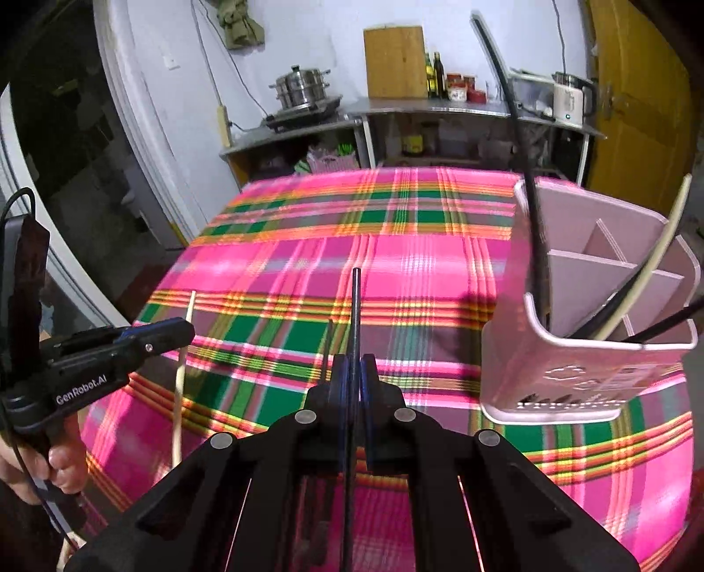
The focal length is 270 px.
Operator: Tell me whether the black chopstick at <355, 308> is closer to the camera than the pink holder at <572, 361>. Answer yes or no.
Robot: No
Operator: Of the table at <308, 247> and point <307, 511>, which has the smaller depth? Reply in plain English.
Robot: Comparing the table at <308, 247> and point <307, 511>, the smaller distance from the camera belongs to point <307, 511>.
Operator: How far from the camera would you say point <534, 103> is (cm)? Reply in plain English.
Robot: The distance from the camera to point <534, 103> is 80.9 cm.
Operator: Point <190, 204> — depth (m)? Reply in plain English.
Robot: Point <190, 204> sits 1.083 m from the camera.
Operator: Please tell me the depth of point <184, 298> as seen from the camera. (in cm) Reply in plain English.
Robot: Point <184, 298> appears at a camera distance of 33.6 cm.
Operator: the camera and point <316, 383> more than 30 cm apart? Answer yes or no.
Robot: No
